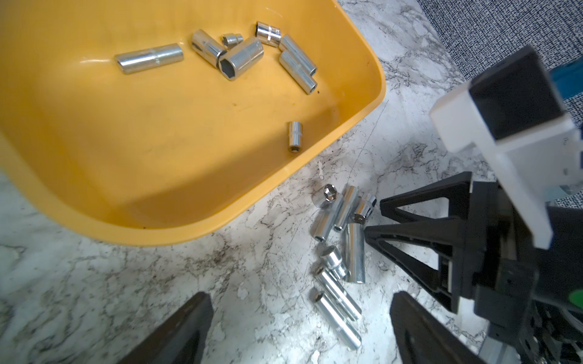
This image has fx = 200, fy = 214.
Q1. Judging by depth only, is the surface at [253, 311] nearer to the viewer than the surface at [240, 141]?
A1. yes

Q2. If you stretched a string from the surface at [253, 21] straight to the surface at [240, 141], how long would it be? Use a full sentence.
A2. The Euclidean distance from the surface at [253, 21] to the surface at [240, 141] measures 5.0 in.

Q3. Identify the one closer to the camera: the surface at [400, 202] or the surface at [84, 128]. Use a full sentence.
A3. Between the surface at [84, 128] and the surface at [400, 202], the nearer to the camera turns out to be the surface at [84, 128].

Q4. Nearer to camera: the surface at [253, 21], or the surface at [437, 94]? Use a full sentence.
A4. Comparing the surface at [253, 21] and the surface at [437, 94], the smaller distance from the camera belongs to the surface at [253, 21].

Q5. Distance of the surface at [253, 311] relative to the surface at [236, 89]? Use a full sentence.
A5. The distance separating the surface at [236, 89] and the surface at [253, 311] is roughly 6.6 in.

